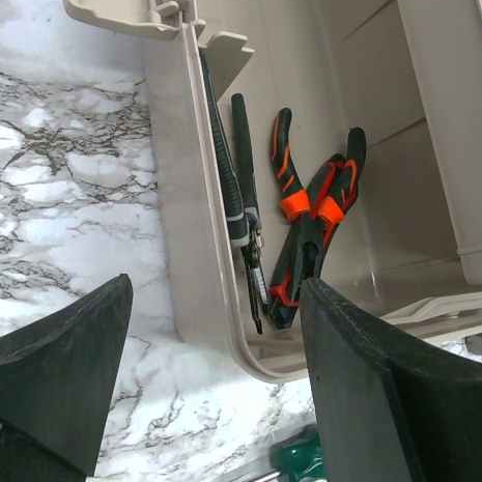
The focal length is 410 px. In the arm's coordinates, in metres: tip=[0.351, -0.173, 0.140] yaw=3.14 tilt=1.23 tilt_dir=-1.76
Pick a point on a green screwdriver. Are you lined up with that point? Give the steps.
Green screwdriver: pixel (300, 456)
Going straight down, the gripper lands at: (133, 322)
Offset right in the picture ~ 0.107 m
Offset up in the picture ~ -0.082 m
Picture right, in the arm's axes = (cos(yaw), sin(yaw)) = (cos(3.14), sin(3.14)) = (-1.000, 0.002)
Picture up, in the arm's axes = (-sin(yaw), cos(yaw)) = (-0.002, -1.000)
Move = offset right * picture right + offset up * picture up = 0.107 * (-1.000, 0.002) + (-0.082) * (-0.002, -1.000) = (-0.107, 0.082) m
New position = tip + move = (0.351, -0.173) + (-0.107, 0.082) = (0.244, -0.091) m
Length of the move = sqrt((-0.107)**2 + 0.082**2) = 0.135 m
Lined up (within 0.02 m)? 0.135 >= 0.02, so no
